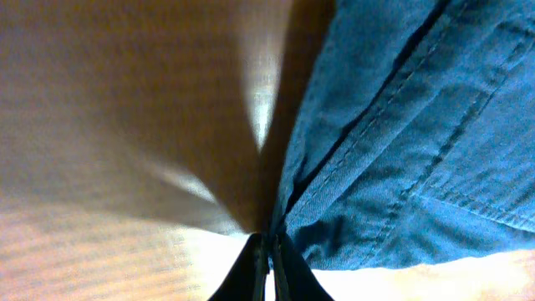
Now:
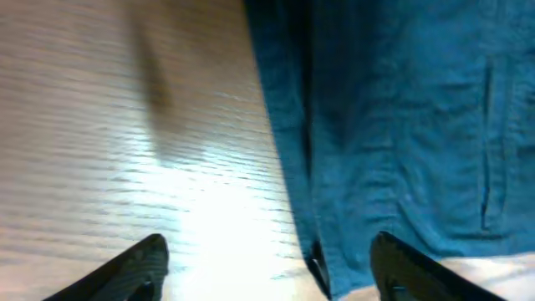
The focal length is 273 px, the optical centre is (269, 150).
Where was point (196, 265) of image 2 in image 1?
[183, 289]
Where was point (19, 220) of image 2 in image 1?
out of view
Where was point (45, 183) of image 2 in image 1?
out of view
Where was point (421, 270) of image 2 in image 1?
on the gripper
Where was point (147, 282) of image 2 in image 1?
on the gripper
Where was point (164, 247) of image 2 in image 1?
on the gripper
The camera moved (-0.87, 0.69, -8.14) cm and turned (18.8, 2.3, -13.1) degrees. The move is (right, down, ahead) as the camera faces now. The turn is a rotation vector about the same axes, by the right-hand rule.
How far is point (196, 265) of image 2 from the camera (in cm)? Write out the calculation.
Same point in image 1: (183, 289)
Lens distortion: small
Corrected for the turn = (183, 289) rotated by (-18.8, -2.3, 13.1) degrees = (97, 399)
Shift in y = 399 - 265 = 134 px
Pixels from centre = 399 - 150 = 249 px
Depth = (focal length * move down - pixels from centre * move ahead) / shift = (273 * 0.69 - 249 * (-8.14)) / 134 = (188.37 - (-2026.86)) / 134 = 2215.23 / 134 = 16.5 cm
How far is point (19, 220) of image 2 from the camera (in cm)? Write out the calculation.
Same point in image 1: out of view, so can't triangulate
Depth by eye ~ 13.6 cm
